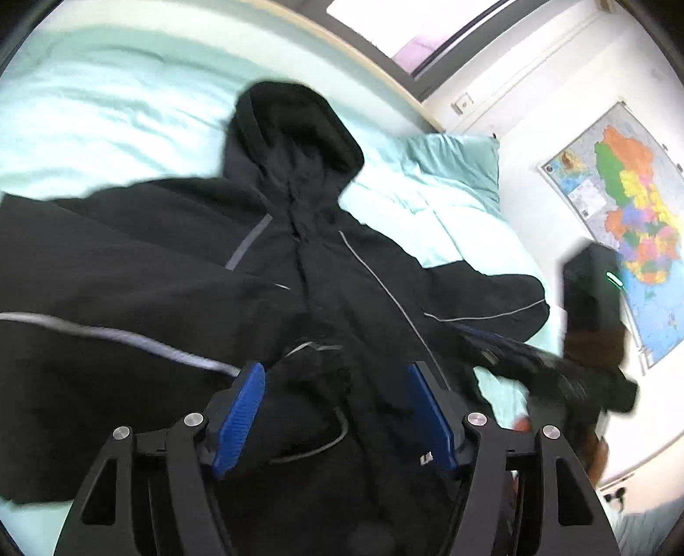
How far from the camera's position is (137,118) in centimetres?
24.0

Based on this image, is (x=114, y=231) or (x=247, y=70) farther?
(x=247, y=70)

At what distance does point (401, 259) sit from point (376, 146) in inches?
17.92

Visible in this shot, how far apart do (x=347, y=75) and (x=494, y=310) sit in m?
0.734

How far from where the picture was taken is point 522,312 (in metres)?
0.522

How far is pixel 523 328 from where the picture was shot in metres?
0.506

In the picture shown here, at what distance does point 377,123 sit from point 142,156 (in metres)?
0.751

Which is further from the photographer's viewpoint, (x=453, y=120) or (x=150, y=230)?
(x=453, y=120)

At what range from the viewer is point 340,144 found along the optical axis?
17.34 inches

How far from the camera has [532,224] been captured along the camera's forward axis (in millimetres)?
844

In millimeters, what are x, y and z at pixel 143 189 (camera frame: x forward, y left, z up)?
(171, 164, 76)

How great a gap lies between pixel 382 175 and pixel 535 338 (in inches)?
23.47

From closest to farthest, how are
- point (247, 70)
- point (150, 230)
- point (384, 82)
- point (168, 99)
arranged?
point (150, 230), point (168, 99), point (247, 70), point (384, 82)

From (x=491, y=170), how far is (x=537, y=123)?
348 mm

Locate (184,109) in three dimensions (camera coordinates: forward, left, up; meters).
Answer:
(0.313, 0.247, 0.271)

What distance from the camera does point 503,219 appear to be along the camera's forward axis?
799 millimetres

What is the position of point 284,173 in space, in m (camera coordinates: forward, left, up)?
(0.336, 0.076, 0.140)

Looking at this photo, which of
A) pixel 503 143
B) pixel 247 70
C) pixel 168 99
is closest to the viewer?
pixel 168 99

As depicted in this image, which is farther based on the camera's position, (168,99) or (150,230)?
(168,99)

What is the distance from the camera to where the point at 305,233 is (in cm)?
32.2

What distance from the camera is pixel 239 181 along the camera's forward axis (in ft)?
0.880

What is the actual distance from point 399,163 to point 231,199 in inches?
26.59

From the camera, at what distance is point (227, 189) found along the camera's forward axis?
251 mm
